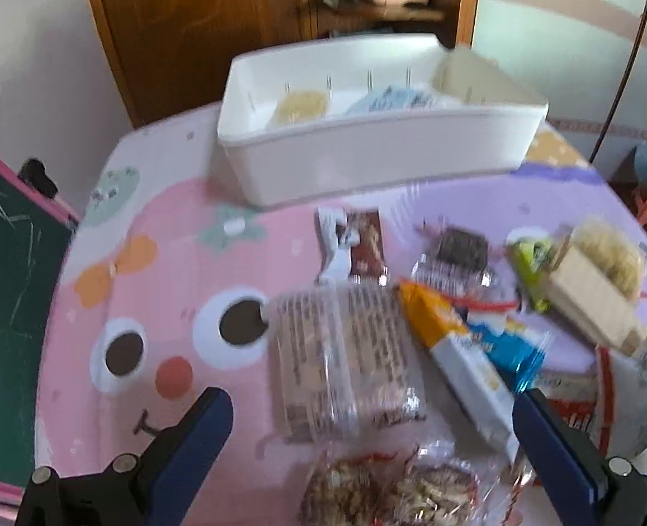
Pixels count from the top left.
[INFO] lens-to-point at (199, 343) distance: 9.5 inches.
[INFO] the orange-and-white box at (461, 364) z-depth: 6.5 inches.
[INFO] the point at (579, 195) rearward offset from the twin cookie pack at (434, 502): 6.5 inches.
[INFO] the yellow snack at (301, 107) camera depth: 15.6 inches.
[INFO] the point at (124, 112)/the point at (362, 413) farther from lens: The point at (124, 112).
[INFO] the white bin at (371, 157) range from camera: 11.3 inches.
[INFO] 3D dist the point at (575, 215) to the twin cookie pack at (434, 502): 12.0 inches.
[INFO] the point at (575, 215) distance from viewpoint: 11.1 inches.
